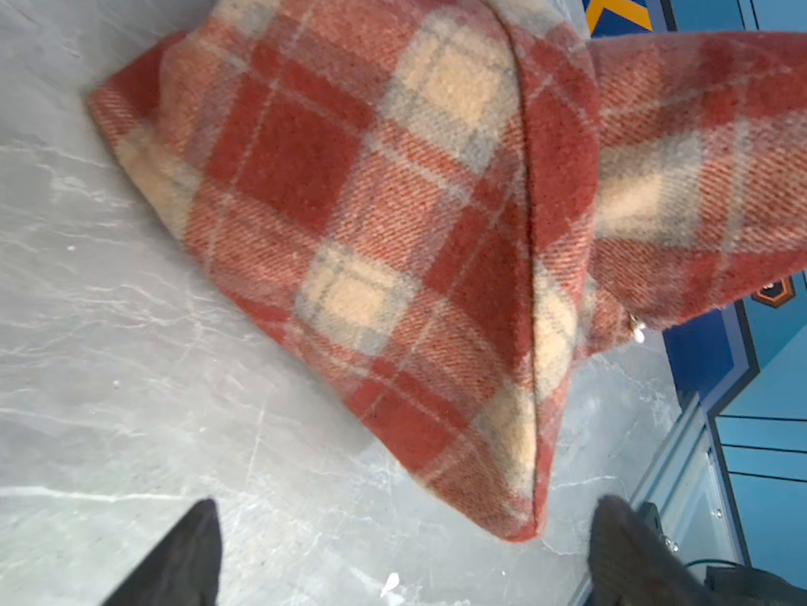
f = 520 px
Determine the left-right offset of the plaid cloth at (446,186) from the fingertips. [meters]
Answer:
right 0.015 m
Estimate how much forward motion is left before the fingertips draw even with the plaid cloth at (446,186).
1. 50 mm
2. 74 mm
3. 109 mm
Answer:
3. 109 mm
